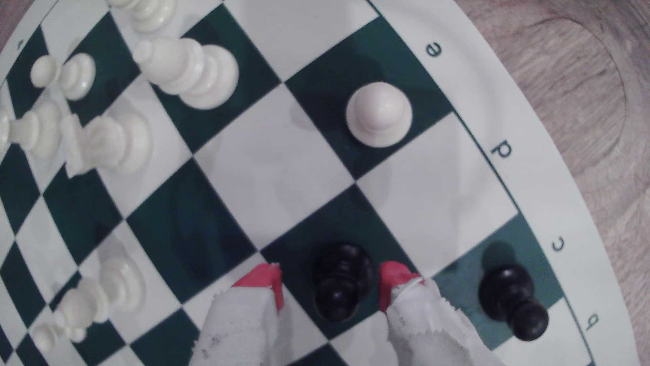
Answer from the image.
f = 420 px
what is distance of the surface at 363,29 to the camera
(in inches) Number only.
4.8
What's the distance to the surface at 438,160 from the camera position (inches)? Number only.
4.9
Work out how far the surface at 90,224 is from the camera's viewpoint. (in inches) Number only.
5.3
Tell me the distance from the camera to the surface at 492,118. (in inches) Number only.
4.8
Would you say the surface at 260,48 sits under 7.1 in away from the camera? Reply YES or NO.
YES
